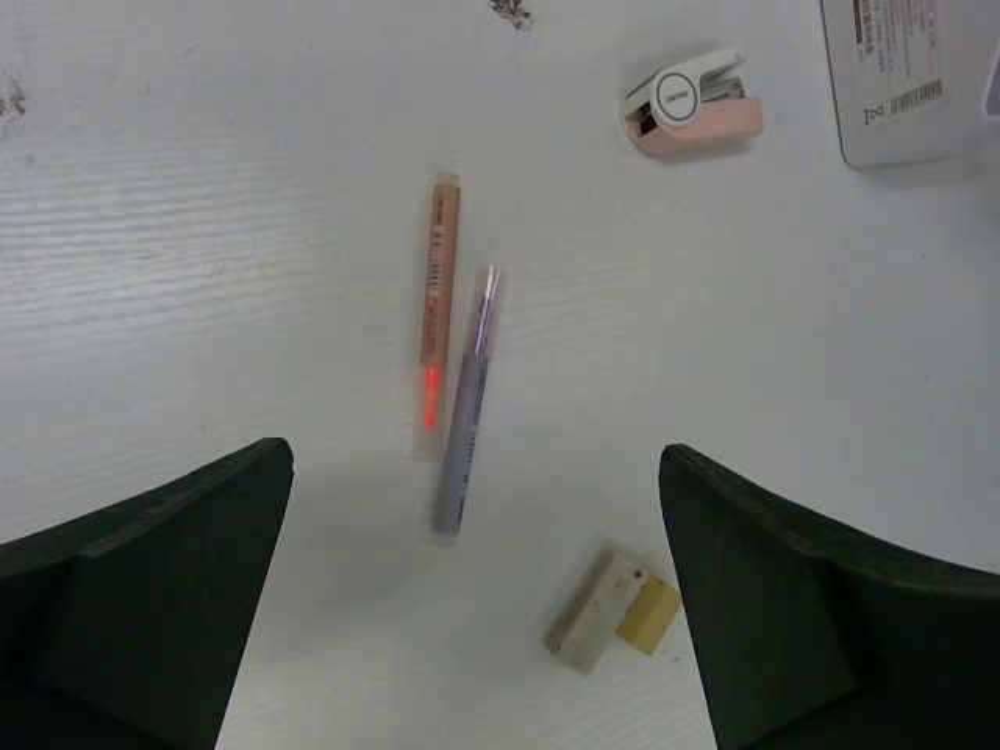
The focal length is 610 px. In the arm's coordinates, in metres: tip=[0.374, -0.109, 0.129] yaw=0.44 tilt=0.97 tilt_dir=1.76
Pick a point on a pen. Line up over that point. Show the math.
Pen: pixel (457, 467)
Where the gripper would land: (391, 436)
Error right in the picture ~ 0.027 m
Error up in the picture ~ -0.013 m
Picture right, in the arm's axes = (cos(yaw), sin(yaw)) = (cos(0.44), sin(0.44)) = (0.905, 0.426)
Picture up, in the arm's axes = (-sin(yaw), cos(yaw)) = (-0.426, 0.905)
Move = error right * picture right + error up * picture up = 0.027 * (0.905, 0.426) + (-0.013) * (-0.426, 0.905) = (0.030, 0.000) m
Goal = tip + move = (0.374, -0.109) + (0.030, 0.000) = (0.404, -0.109) m
Length of the move = sqrt(0.030**2 + 0.000**2) = 0.030 m
Lined up to begin with (within 0.02 m)? 0.030 >= 0.02, so no
